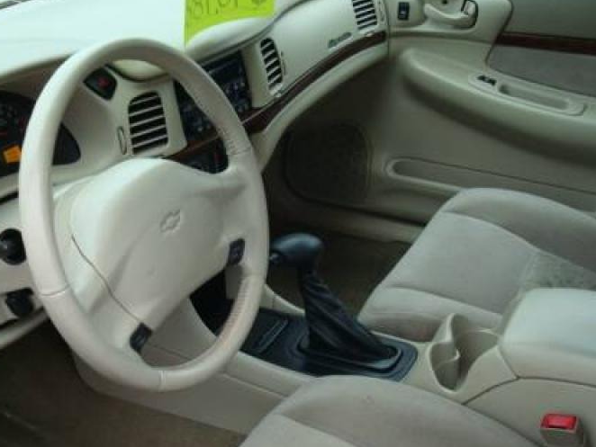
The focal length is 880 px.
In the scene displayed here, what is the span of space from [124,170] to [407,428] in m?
0.56

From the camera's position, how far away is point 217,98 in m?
1.38

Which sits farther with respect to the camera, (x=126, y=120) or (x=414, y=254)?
(x=414, y=254)

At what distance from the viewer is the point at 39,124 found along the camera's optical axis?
1078 mm

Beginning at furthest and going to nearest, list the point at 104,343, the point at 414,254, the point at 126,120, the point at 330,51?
the point at 330,51
the point at 414,254
the point at 126,120
the point at 104,343

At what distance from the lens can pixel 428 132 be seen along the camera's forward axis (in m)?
2.61

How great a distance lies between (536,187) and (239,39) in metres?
1.03

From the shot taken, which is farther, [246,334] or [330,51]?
[330,51]

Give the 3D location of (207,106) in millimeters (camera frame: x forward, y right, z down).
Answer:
(1389, -143, -184)

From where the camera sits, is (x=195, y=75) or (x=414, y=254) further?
(x=414, y=254)

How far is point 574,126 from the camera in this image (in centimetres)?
241

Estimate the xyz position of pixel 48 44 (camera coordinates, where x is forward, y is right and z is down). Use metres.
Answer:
(1.48, -0.42, -0.30)

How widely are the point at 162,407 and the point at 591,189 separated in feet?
4.28

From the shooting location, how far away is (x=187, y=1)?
3.84ft

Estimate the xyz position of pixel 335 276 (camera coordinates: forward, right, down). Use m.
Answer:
(2.58, 0.11, 0.16)

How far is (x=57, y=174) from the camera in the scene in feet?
4.73

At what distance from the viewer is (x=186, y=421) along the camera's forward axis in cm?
197

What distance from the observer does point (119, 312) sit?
1.22m

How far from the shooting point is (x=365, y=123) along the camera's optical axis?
2681 mm

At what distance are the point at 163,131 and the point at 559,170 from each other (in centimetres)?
126

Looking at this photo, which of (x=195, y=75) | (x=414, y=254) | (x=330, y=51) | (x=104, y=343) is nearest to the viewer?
(x=104, y=343)

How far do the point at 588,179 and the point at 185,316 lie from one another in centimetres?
127

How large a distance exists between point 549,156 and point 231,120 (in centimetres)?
133
